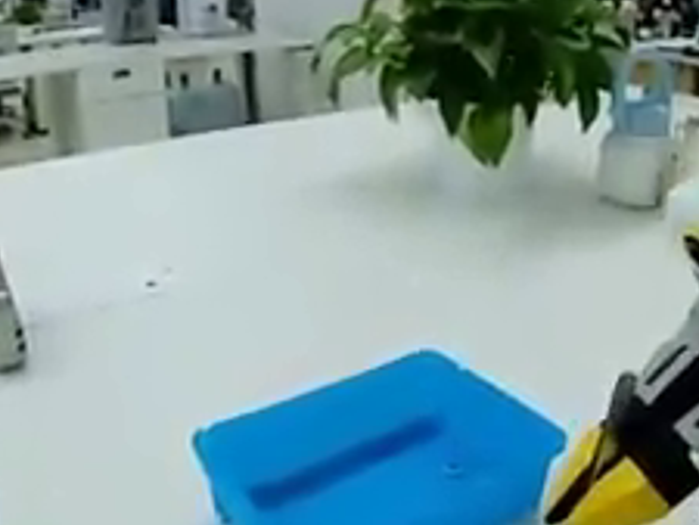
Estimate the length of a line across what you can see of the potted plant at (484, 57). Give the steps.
Physical span ≈ 30.4 cm
Opposite edges: (383, 101), (603, 7)
Apparent span = √((603 − 383)² + (101 − 7)²) = 239 px
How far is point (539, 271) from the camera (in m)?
0.631
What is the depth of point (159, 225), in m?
0.758
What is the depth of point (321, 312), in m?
0.562
